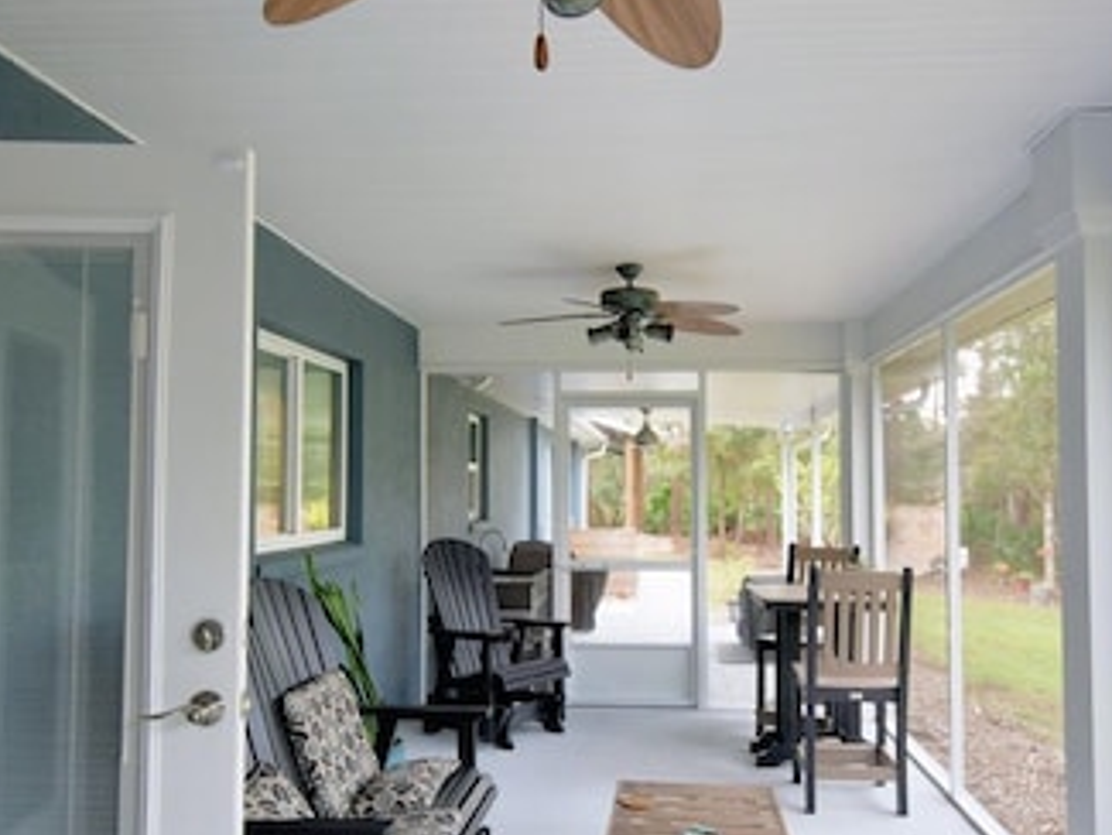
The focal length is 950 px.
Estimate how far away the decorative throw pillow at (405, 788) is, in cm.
301.4
